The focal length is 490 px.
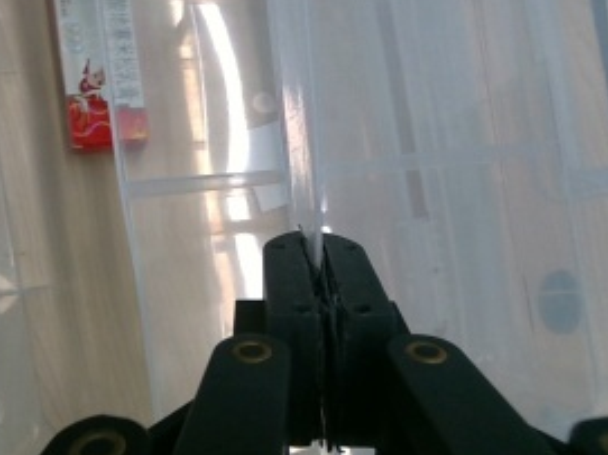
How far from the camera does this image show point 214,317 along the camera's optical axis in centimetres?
28.4

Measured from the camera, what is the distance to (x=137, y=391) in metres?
0.27

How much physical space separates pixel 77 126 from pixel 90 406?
15.4 cm

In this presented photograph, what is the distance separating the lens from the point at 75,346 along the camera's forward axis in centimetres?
26.0

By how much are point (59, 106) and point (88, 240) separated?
3.08 inches

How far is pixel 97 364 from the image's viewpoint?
26.4cm

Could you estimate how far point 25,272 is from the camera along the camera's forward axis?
0.833 ft

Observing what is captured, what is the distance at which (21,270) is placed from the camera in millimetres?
253

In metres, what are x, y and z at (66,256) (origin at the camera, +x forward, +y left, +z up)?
(0.262, 0.133, -0.016)

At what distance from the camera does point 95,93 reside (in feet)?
0.84

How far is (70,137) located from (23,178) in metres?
0.04

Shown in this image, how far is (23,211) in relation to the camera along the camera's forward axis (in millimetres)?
256

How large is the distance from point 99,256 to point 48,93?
97 millimetres

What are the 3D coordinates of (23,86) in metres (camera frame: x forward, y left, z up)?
(0.261, 0.156, 0.079)

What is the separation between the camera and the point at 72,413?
25.7 cm

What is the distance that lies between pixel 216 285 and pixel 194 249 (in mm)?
25

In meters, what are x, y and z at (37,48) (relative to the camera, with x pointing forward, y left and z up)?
(0.266, 0.151, 0.101)

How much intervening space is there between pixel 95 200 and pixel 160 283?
0.198ft
